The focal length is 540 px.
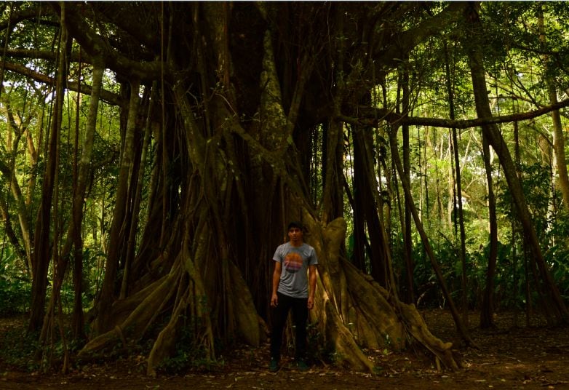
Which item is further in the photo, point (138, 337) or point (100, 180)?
point (100, 180)

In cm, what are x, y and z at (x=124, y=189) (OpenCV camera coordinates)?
(-144, -5, 486)

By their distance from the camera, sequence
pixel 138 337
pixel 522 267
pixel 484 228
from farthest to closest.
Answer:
pixel 484 228, pixel 522 267, pixel 138 337

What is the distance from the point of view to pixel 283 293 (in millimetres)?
4434

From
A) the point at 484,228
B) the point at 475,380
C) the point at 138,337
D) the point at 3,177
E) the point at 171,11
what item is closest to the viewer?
the point at 475,380

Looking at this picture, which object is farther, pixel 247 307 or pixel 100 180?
pixel 100 180

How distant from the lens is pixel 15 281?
31.2 feet

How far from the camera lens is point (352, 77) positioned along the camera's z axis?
564cm

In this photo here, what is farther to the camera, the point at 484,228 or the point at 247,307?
the point at 484,228

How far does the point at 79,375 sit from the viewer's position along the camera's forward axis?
163 inches

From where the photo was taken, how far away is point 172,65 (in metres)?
5.83

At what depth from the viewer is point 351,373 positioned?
13.8 ft

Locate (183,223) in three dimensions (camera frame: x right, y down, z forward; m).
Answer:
(-1.03, 0.29, 5.53)

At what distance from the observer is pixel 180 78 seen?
5848 millimetres

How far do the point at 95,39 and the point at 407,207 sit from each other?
11.9ft

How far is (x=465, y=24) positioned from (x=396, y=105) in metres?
1.37

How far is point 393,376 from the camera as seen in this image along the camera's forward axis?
13.6ft

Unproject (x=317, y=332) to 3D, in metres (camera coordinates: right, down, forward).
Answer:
(0.29, 1.20, 4.74)

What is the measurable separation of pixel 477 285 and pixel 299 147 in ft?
13.9

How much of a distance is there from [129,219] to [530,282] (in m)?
5.68

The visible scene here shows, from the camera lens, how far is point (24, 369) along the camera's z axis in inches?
174

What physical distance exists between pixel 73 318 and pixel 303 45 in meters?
3.73

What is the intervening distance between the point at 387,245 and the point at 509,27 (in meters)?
2.93
